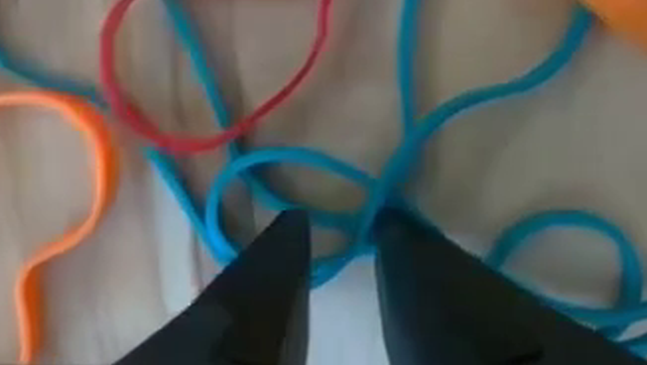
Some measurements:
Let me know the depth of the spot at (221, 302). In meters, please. about 0.071 meters
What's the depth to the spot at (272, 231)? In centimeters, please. about 9.5 centimeters
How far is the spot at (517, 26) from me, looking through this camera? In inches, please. about 4.2 inches
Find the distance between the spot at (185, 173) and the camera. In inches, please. about 4.5 inches
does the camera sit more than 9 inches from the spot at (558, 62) no
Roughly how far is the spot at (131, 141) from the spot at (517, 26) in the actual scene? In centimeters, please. about 7.0 centimeters
